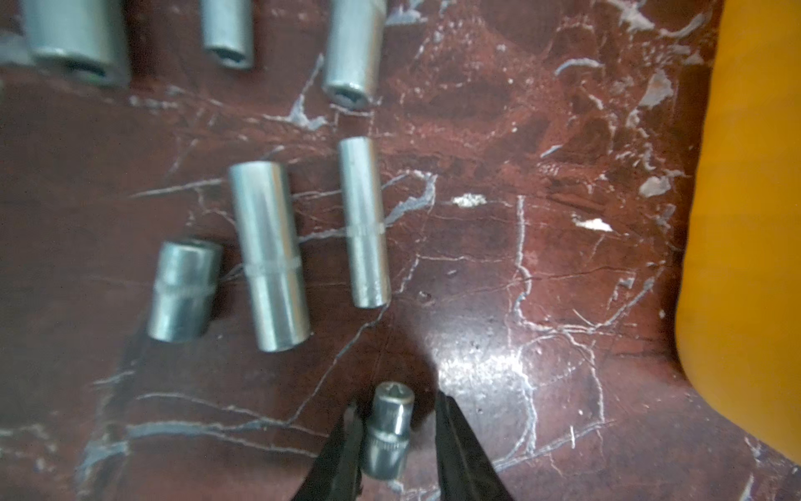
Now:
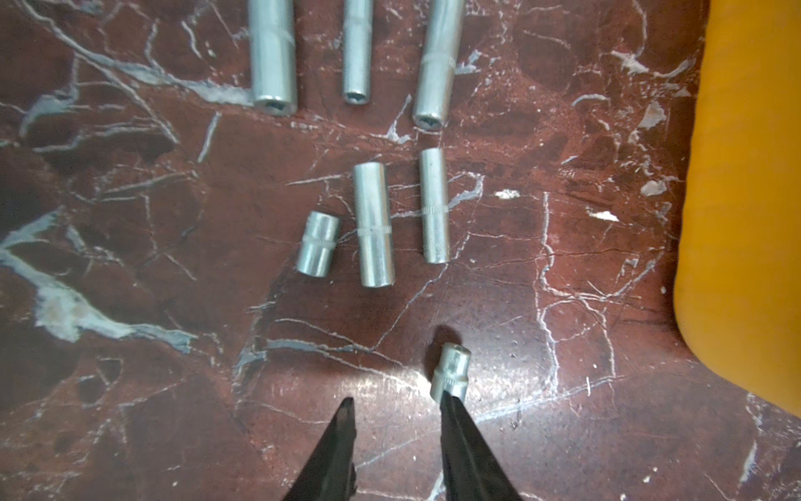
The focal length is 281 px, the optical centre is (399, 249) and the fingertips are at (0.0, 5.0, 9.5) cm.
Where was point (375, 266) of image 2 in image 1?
[276, 320]
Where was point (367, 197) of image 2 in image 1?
[254, 217]
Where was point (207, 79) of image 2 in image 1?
out of view
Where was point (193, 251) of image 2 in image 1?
out of view
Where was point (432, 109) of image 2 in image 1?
[349, 76]
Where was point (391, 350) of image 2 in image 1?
[316, 421]
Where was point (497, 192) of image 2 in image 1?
[455, 198]
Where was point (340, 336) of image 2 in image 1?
[239, 410]
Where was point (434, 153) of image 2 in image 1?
[358, 145]
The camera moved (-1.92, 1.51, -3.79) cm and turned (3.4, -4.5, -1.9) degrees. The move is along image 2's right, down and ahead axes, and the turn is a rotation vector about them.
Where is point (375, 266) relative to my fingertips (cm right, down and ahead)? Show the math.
Same point in image 1: (276, 320)
Lens distortion: small
With the camera's turn undone = (276, 320) rotated by (-3.4, 4.5, 1.9) degrees = (297, 332)
Shift in x = 297 − 375 = -78 px
Pixels from centre = 297 − 399 = -102 px
Depth = (focal length × move right − pixels from centre × move ahead) / shift = (281 × (-1.92) − (-102) × (-3.79)) / (-78) = (-539.52 − 386.58) / (-78) = -926.1 / (-78) = 11.9 cm
Right of the camera = (x − centre x) × depth / focal length = (375 − 399) × 11.9 / 281 = -1.0 cm
Down from the camera = (y − centre y) × depth / focal length = (266 − 249) × 11.9 / 281 = 0.7 cm
Offset = (right, down, depth) − fingertips = (-1.0, 0.7, 11.9) − (0.0, 5.0, 9.5) = (-1.0, -4.3, 2.4) cm
Would closing now pinch that exact spot? no
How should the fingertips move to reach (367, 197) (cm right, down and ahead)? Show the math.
Same point in image 1: (254, 217)
Lens distortion: small
With the camera's turn undone = (254, 217) rotated by (-3.4, 4.5, 1.9) degrees = (282, 230)
Shift in x = 282 − 367 = -85 px
Pixels from centre = 282 − 399 = -117 px
Depth = (focal length × move right − pixels from centre × move ahead) / shift = (281 × (-1.92) − (-117) × (-3.79)) / (-85) = (-539.52 − 443.43) / (-85) = -982.95 / (-85) = 11.6 cm
Right of the camera = (x − centre x) × depth / focal length = (367 − 399) × 11.6 / 281 = -1.3 cm
Down from the camera = (y − centre y) × depth / focal length = (197 − 249) × 11.6 / 281 = -2.1 cm
Offset = (right, down, depth) − fingertips = (-1.3, -2.1, 11.6) − (0.0, 5.0, 9.5) = (-1.3, -7.1, 2.1) cm
Would closing now pinch that exact spot? no
